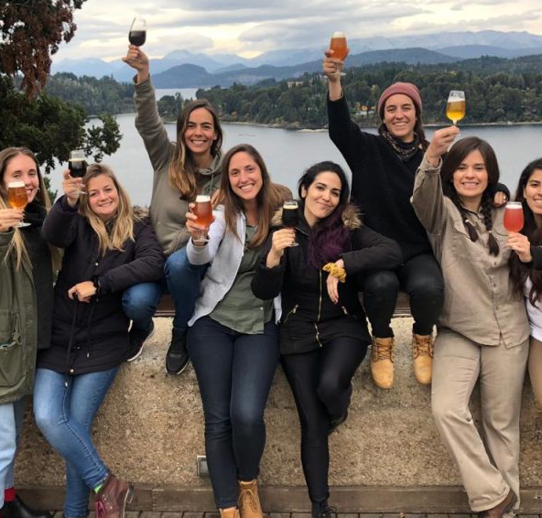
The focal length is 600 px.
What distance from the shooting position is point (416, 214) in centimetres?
310

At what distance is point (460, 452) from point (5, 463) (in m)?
2.17

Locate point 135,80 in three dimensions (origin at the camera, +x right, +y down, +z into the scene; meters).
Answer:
(-0.79, -1.04, 3.53)

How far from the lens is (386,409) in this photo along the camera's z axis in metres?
3.05

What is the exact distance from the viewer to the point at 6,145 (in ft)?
43.4

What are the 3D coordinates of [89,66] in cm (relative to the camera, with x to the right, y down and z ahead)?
(-2130, -2260, 7104)

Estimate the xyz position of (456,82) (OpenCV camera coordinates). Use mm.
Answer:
(3746, -3560, 12205)

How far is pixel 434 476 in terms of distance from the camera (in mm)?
3118

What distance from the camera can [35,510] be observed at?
3.19m

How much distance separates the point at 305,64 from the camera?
2093 inches

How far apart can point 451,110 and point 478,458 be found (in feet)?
5.65

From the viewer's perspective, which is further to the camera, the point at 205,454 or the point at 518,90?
the point at 518,90

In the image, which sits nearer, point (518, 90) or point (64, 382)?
point (64, 382)

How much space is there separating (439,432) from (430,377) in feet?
0.88

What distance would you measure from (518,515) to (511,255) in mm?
1343

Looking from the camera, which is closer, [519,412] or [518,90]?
[519,412]

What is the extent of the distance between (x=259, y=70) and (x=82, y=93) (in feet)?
141

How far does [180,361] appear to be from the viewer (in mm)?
3053

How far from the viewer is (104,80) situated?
38.6 m

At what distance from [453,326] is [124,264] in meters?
1.65

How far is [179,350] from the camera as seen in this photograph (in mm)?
3089
